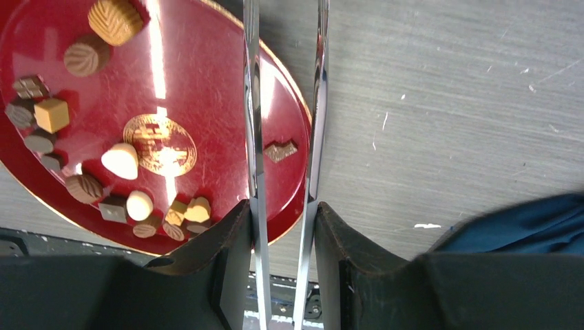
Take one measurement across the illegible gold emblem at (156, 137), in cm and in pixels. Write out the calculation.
Physical size ≈ 7.0 cm
Edges: (142, 115), (181, 175)
Size in the image = √((181 - 142)² + (175 - 115)²) = 72 px
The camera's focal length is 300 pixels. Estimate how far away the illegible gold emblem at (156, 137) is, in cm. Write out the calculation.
Depth = focal length · physical size / size in the image = 300 · 7.0 / 72 = 29.2 cm
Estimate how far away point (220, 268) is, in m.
0.076
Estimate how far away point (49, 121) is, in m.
0.251
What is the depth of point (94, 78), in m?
0.244
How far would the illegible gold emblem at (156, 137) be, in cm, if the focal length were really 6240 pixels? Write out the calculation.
Depth = focal length · physical size / size in the image = 6240 · 7.0 / 72 = 606.7 cm
